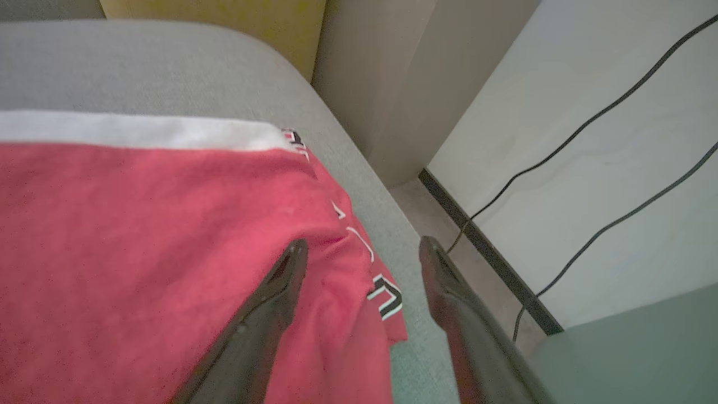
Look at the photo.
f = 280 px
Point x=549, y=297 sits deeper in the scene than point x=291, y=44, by 25.2cm.
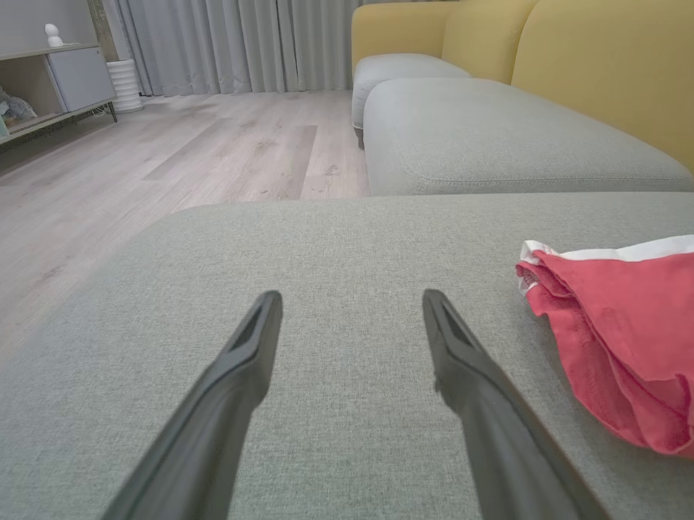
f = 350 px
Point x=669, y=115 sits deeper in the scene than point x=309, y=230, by 34.6cm.
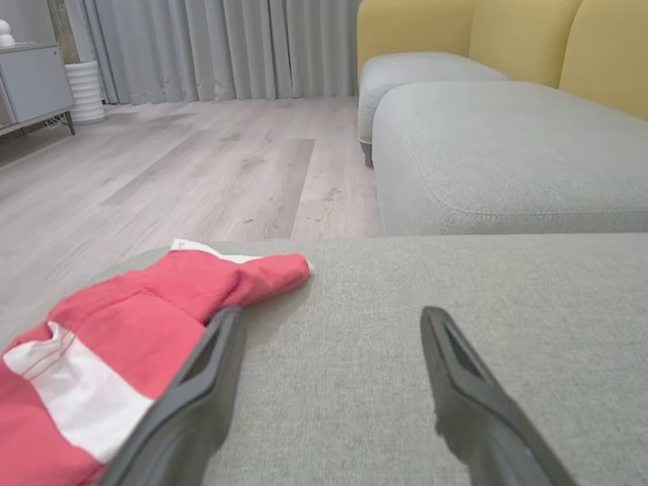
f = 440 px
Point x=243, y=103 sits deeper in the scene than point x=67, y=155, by 116.0cm.
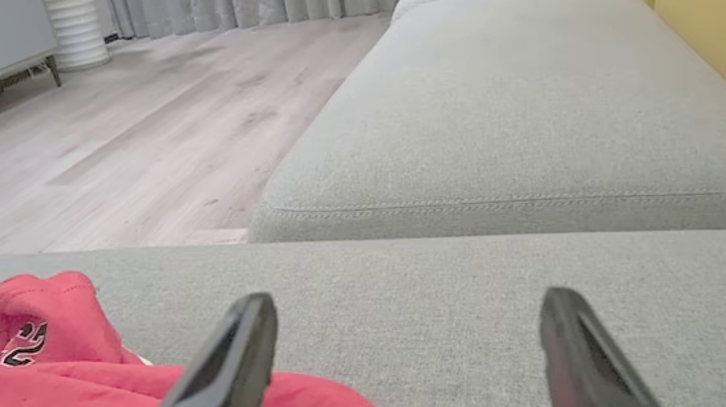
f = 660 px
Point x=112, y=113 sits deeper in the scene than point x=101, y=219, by 92.4cm.
